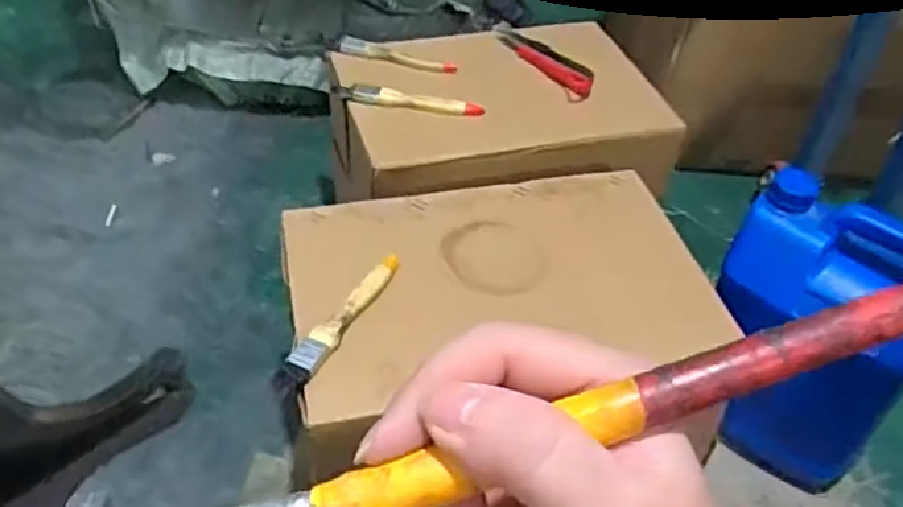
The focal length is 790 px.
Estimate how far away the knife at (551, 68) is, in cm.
91.0
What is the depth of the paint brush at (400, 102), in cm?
87.5
